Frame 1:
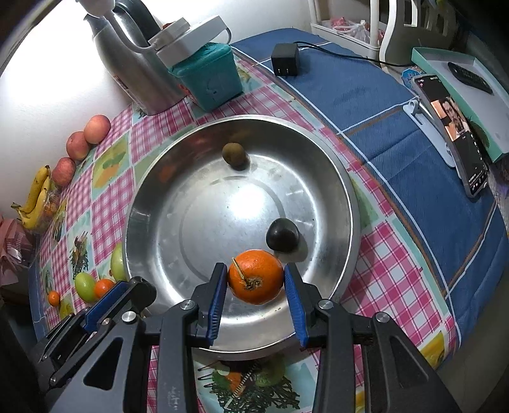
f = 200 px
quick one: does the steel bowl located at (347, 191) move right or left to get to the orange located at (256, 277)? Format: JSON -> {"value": "left"}
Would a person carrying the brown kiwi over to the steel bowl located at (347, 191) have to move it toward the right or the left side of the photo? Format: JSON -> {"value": "right"}
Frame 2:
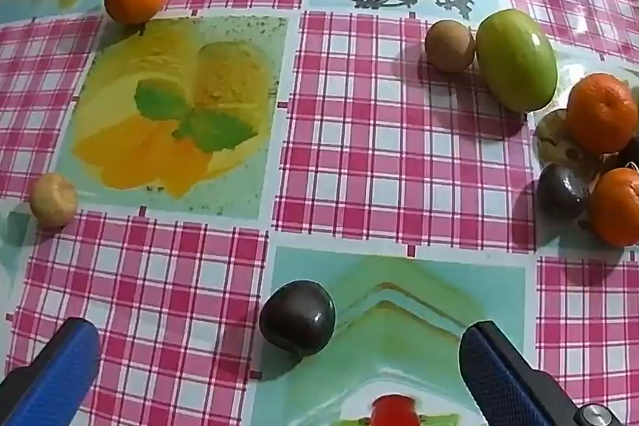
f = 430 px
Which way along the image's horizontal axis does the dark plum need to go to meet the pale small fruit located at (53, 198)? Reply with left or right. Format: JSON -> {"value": "left"}
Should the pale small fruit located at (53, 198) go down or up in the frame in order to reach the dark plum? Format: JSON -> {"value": "down"}
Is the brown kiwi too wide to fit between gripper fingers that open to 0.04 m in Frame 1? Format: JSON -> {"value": false}
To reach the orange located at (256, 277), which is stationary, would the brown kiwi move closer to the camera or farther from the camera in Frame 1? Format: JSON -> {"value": "closer"}
